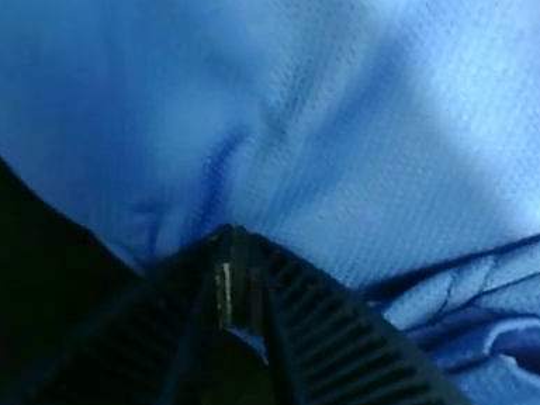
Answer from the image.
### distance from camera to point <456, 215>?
About 124 millimeters.

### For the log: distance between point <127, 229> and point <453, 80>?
About 70 millimeters.

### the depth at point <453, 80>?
About 107 millimeters.

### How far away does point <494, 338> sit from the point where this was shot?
About 135 millimeters.

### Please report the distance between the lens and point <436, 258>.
About 130 millimeters.

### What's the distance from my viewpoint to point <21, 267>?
About 138 millimeters.

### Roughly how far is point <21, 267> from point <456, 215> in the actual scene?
About 91 millimeters.

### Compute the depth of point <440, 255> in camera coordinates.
About 129 millimeters.

